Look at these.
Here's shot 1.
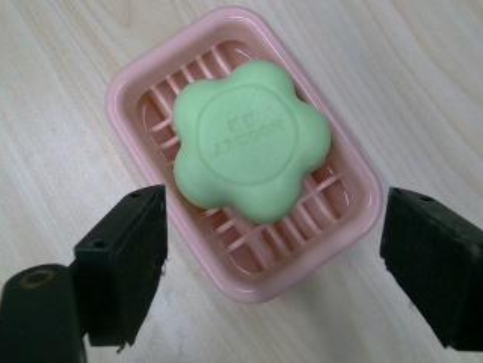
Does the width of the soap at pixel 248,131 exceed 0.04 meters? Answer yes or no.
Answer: yes
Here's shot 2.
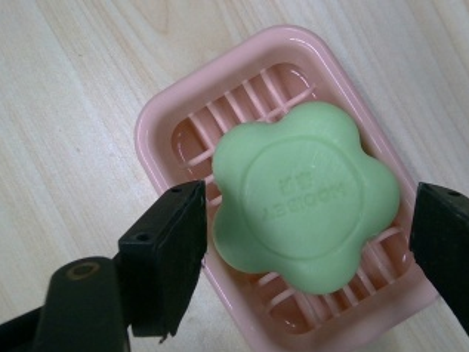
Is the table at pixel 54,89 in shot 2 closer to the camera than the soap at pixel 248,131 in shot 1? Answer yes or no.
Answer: no
